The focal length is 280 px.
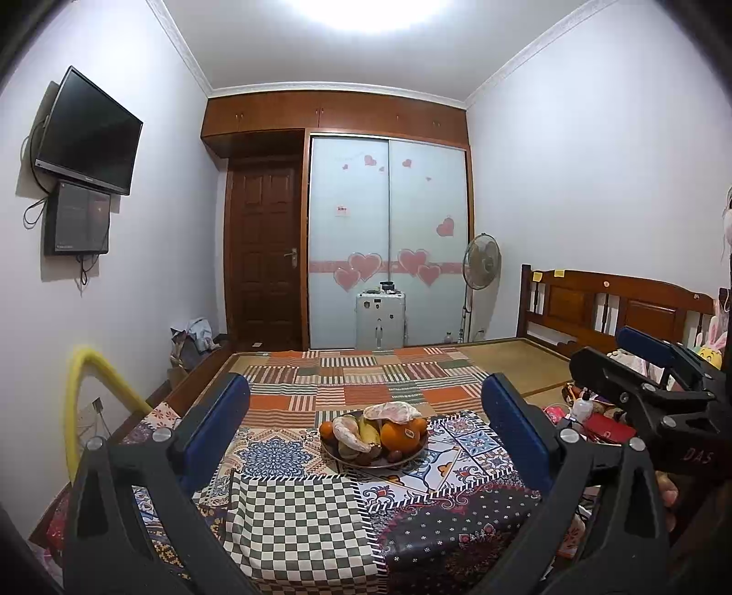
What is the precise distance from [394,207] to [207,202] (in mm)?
1827

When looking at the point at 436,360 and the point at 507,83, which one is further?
the point at 507,83

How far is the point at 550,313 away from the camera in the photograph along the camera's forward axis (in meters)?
1.480

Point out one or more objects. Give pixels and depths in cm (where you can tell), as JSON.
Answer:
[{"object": "yellow hose", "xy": [72, 402]}, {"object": "mat", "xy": [366, 371], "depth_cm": 128.5}, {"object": "fan", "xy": [481, 266], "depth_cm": 195.6}, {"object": "large orange", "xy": [399, 435], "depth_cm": 41.0}, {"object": "patchwork cloth", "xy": [293, 517], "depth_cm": 28.0}, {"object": "brown plate", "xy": [348, 459], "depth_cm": 40.4}]

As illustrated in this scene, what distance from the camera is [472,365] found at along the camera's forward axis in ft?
4.342

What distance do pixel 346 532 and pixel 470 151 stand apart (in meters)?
2.892

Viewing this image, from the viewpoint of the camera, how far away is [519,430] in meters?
0.084

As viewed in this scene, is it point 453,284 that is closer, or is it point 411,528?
point 411,528

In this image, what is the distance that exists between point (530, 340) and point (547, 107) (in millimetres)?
1602

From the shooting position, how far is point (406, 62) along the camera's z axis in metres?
1.701

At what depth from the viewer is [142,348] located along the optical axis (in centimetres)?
128.2

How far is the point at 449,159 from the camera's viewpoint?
236.6 centimetres

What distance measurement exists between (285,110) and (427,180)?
4.767 ft

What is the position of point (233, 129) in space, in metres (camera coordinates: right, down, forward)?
(-1.192, -1.480, 1.997)

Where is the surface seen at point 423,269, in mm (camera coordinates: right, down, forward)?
(503, -226, 2436)

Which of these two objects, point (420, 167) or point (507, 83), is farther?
point (420, 167)

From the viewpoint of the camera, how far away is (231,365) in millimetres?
1274

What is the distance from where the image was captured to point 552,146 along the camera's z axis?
131.2 centimetres
